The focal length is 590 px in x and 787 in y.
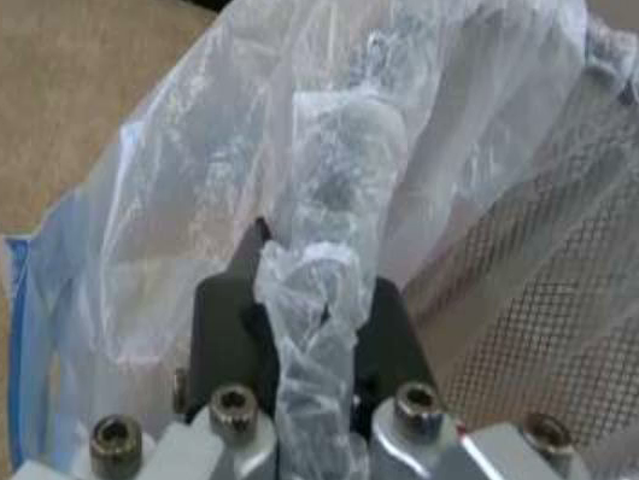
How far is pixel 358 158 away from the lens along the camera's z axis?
0.137 m

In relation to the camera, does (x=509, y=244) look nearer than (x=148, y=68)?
Yes

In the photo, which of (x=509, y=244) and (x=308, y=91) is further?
(x=509, y=244)

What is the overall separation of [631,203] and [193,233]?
0.145 meters

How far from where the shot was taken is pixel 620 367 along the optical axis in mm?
227

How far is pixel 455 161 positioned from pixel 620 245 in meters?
0.076

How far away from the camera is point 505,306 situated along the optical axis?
0.230 meters

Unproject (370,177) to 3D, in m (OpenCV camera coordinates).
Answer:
(0.011, -0.010, 0.134)

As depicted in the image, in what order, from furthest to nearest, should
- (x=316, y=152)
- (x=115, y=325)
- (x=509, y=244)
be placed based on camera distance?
(x=509, y=244) > (x=115, y=325) > (x=316, y=152)

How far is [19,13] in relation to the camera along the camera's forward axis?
2.796 feet

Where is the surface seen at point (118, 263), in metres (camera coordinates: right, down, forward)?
(-0.058, 0.005, 0.163)

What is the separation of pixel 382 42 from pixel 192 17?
96.6cm

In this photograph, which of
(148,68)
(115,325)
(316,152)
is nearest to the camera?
(316,152)

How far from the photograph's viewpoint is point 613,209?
0.212m

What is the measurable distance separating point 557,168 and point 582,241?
26mm

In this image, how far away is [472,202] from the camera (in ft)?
0.604

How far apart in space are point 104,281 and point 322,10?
0.083 meters

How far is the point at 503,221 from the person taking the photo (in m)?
0.214

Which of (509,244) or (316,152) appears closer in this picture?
(316,152)

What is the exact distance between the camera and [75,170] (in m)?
0.680

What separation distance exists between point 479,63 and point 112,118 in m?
0.692

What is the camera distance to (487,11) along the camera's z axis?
0.167 meters

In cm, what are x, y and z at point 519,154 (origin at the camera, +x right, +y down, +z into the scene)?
(5.9, -1.9, 18.7)
